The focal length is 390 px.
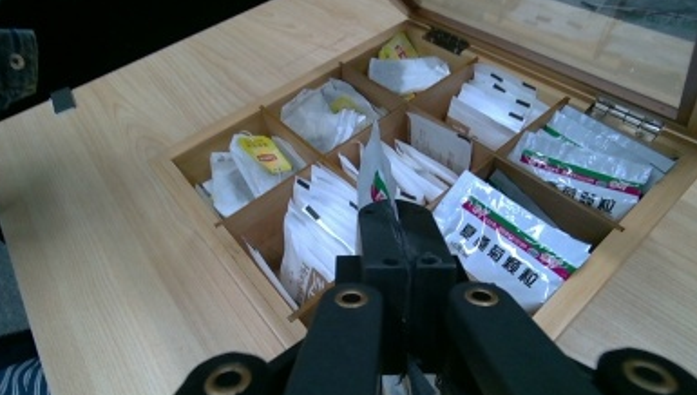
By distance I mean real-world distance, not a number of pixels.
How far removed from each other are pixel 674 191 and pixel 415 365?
18.5cm

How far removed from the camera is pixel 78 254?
0.301 metres

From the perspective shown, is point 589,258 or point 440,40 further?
point 440,40

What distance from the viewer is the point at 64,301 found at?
10.84 inches

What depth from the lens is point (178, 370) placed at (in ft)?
0.772

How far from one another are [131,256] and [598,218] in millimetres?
304

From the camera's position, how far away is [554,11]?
20.8cm

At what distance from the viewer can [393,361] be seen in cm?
8.1

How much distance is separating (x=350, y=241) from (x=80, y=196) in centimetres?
27.2

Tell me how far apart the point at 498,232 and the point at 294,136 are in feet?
0.442

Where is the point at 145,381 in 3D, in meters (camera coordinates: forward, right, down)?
(0.233, -0.120, 0.109)

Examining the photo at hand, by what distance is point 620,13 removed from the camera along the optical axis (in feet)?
0.602

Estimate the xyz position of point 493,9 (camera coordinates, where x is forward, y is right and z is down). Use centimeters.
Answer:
(24.2, 9.0, -11.6)

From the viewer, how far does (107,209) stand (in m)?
0.328

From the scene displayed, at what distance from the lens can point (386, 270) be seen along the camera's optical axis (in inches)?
3.09

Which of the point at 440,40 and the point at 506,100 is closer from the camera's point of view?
the point at 506,100

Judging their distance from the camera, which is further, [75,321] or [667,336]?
[75,321]
